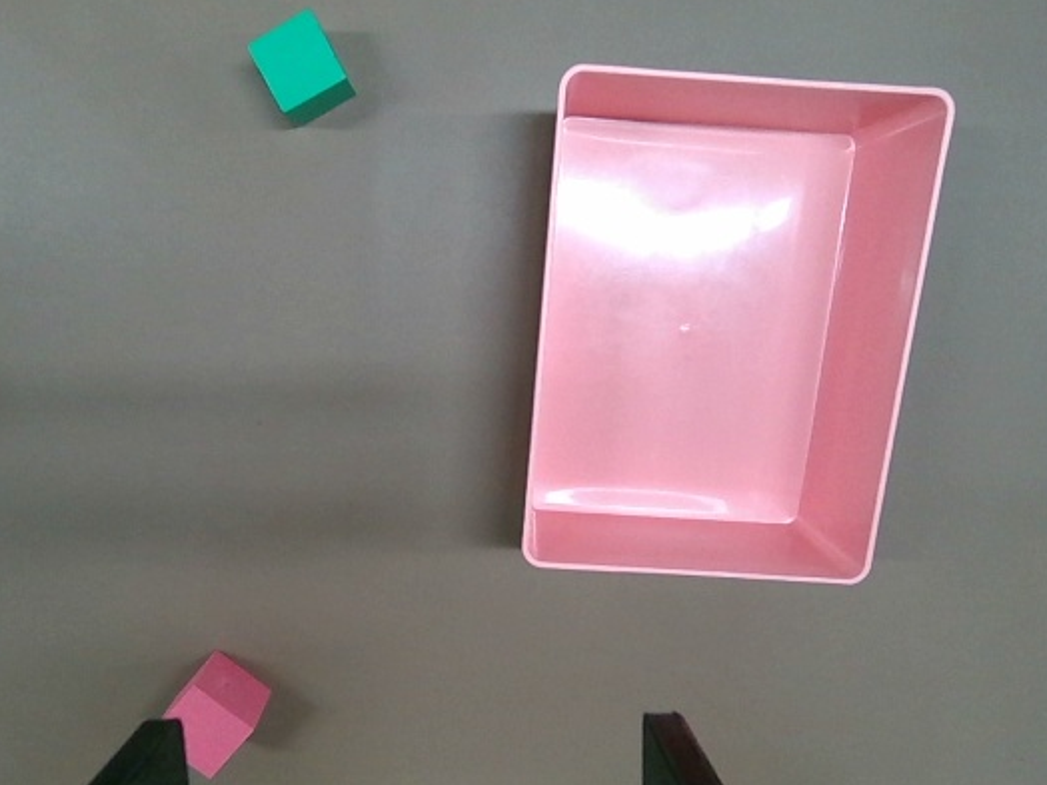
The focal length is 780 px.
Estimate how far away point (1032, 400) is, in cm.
59.9
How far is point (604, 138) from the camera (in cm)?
55.9
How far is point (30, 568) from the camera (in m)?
0.639
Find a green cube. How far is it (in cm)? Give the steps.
Location: (294, 56)
Endpoints: (267, 87), (333, 52)
Size in the image = √((333 − 267)² + (87 − 52)²) = 75 px
Actual size ≈ 4.9 cm
Depth = focal length × actual size / size in the image = 780 × 4.9 / 75 = 51.0 cm
